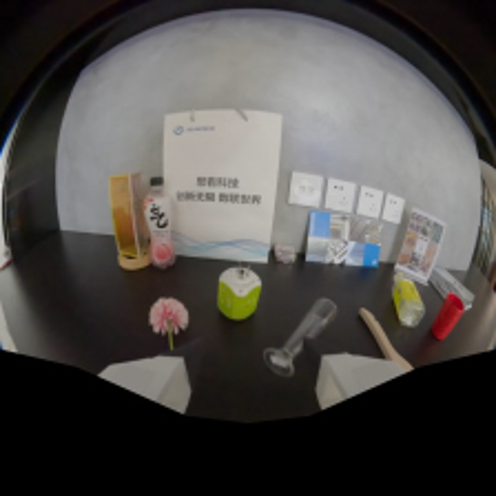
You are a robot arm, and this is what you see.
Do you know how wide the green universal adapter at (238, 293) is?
6.4 centimetres

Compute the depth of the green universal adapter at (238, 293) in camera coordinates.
26.6 centimetres

